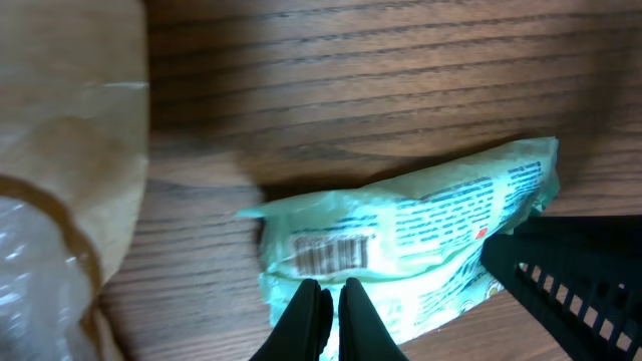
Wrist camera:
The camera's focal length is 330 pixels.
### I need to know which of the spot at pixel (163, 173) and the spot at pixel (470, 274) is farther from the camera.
The spot at pixel (470, 274)

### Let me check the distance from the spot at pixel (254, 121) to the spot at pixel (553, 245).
Approx. 11.3 centimeters

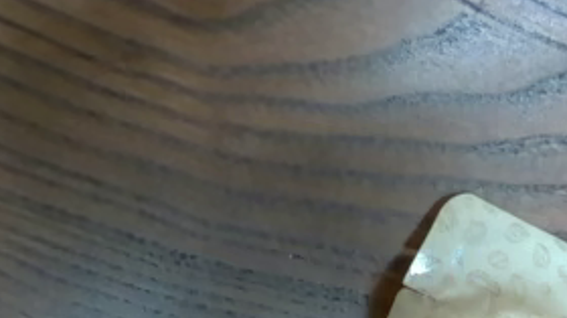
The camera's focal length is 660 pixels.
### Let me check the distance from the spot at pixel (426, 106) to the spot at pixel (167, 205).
Approx. 6.9 centimeters

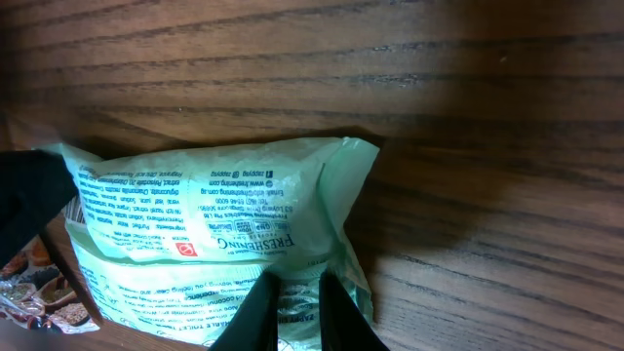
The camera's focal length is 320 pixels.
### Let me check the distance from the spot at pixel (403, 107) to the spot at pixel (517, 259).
Approx. 4.9 centimeters

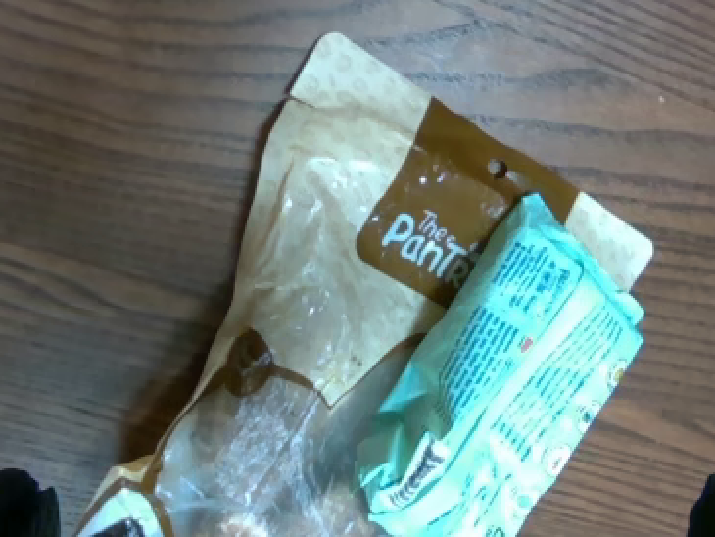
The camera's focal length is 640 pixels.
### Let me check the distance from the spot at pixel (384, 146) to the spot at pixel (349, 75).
Approx. 2.7 centimeters

